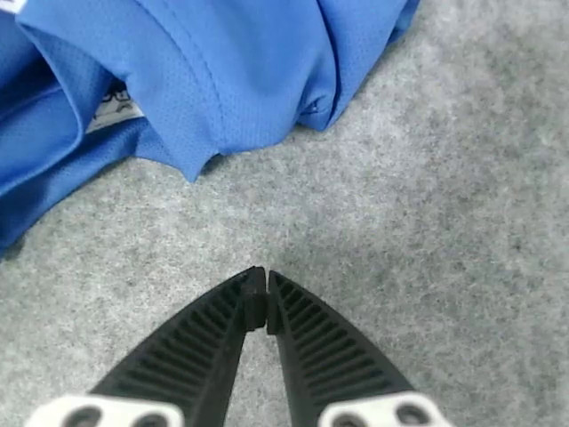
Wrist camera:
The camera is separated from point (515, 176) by 0.136 m.
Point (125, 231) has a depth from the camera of 0.143 m.
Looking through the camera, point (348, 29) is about 0.124 m away.
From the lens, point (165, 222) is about 0.142 m away.
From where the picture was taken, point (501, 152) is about 0.137 m away.
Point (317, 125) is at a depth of 0.140 m.
